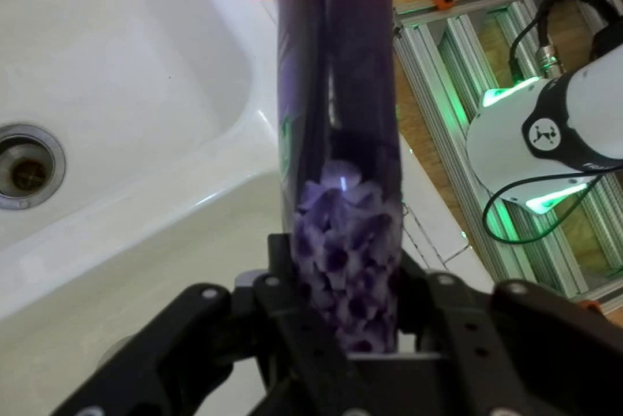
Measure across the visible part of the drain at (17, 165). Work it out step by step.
Actual span ≈ 11.1 cm
Endpoints: (17, 124), (17, 209)
Apparent span = 209 − 124 = 85 px
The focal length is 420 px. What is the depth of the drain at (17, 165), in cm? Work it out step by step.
Distance from the camera = focal length × actual span ÷ apparent span = 420 × 11.1 ÷ 85 = 54.8 cm
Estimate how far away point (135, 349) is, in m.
0.097
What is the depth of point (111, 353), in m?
0.528
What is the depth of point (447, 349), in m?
0.092
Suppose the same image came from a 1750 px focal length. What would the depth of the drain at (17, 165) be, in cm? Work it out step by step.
Distance from the camera = focal length × actual span ÷ apparent span = 1750 × 11.1 ÷ 85 = 228.5 cm
